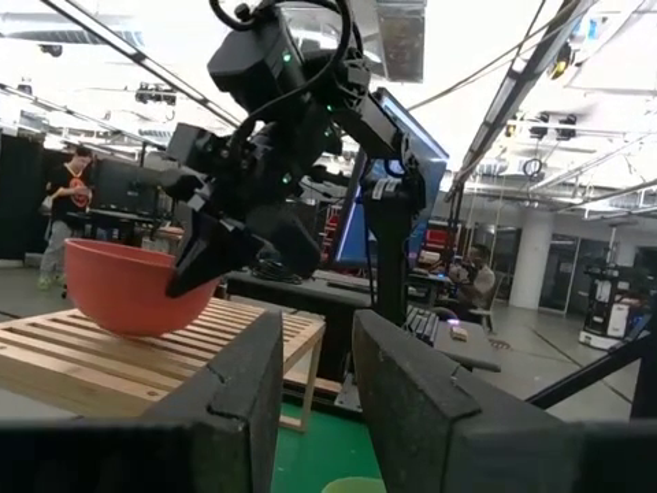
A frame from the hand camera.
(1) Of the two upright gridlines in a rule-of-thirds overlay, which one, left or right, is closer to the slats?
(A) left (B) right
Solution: A
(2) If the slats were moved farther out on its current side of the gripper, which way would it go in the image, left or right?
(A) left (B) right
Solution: A
